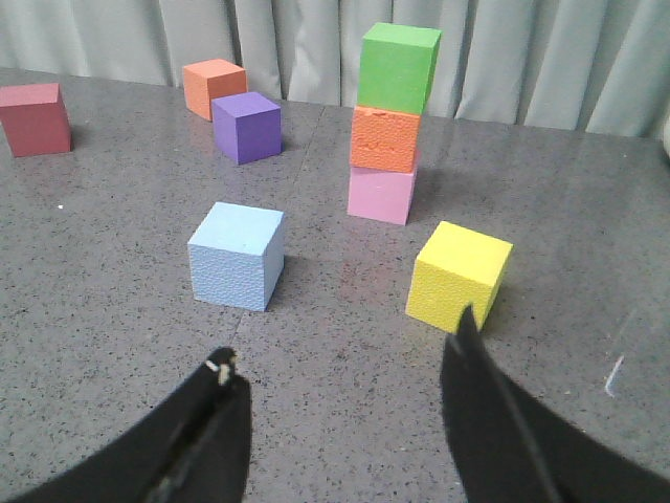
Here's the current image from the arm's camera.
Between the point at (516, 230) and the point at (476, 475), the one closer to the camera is the point at (476, 475).
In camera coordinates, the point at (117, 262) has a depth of 0.46 m.
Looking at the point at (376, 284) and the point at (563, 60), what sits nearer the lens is the point at (376, 284).
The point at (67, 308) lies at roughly 0.41 m from the camera.
